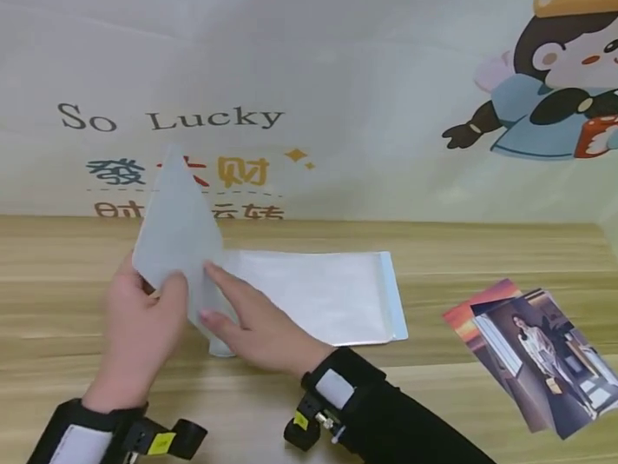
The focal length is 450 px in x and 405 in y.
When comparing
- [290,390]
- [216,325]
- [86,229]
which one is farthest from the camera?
[86,229]

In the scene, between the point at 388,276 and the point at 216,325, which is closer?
the point at 216,325

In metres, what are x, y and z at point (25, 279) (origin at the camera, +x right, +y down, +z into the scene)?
(-0.373, 0.068, 0.674)

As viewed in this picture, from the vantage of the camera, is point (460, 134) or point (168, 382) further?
point (168, 382)

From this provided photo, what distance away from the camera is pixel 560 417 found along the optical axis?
505 millimetres

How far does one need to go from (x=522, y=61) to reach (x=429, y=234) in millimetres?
338

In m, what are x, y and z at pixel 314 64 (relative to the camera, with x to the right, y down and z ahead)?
(0.004, -0.176, 0.419)

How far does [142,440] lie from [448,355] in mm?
351

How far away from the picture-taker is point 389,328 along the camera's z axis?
0.564 meters

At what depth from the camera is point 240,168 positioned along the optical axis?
0.577 metres

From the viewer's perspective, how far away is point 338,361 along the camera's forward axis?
41.9cm

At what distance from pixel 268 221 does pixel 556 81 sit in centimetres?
43.5

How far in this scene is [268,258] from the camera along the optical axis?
1.961 feet

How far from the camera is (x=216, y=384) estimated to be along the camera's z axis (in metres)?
0.528

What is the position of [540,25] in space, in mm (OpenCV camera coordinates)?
(209, -209, 369)

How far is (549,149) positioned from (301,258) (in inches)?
14.06

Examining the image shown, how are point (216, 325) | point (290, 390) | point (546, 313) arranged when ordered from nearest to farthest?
point (216, 325) → point (290, 390) → point (546, 313)

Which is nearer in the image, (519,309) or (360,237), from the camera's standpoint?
(519,309)

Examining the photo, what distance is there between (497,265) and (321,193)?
0.288 metres

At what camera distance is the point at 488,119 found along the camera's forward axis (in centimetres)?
47.0

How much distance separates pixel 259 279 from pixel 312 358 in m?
0.174

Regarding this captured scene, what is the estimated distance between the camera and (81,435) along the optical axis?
340 mm

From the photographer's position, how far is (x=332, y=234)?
0.674 metres
